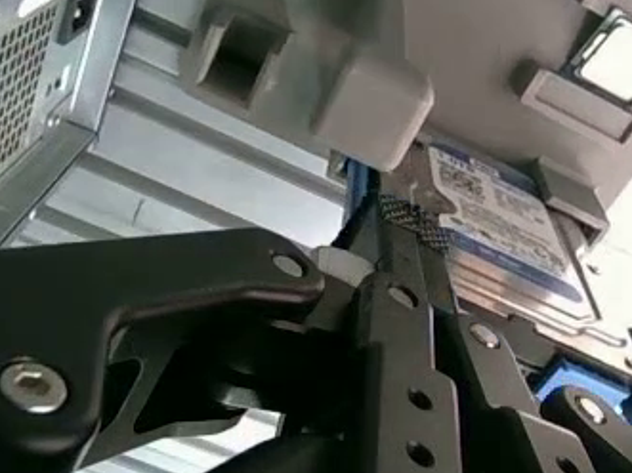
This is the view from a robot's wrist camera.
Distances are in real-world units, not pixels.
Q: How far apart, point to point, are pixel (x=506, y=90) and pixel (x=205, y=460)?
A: roughly 29.7 cm
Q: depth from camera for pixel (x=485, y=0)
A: Roughly 33.1 cm.
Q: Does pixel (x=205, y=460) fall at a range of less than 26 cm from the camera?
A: no
